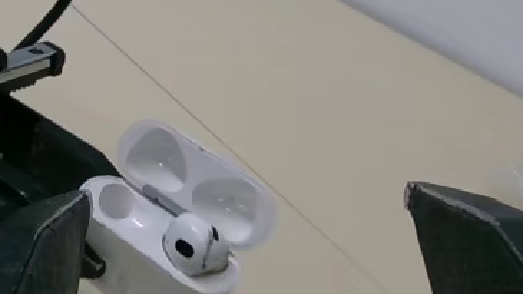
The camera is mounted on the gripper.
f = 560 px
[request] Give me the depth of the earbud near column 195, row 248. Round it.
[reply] It's about 14 centimetres away.
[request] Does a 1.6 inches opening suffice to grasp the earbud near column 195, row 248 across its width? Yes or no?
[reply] Yes
